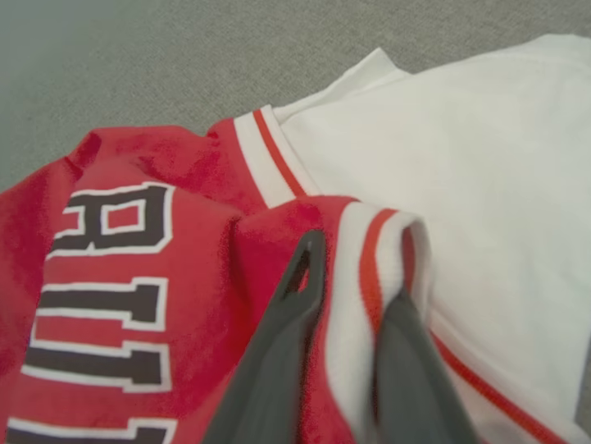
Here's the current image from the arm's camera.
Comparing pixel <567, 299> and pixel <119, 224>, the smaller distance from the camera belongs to pixel <567, 299>.
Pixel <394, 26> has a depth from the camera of 20.2 cm.
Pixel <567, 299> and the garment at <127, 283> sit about 13.1 cm from each other.
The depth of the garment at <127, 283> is 13.0 cm.
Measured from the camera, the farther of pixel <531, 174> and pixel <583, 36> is pixel <583, 36>.
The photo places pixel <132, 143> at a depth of 19.0 cm.
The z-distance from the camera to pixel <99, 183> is 15.9 cm.
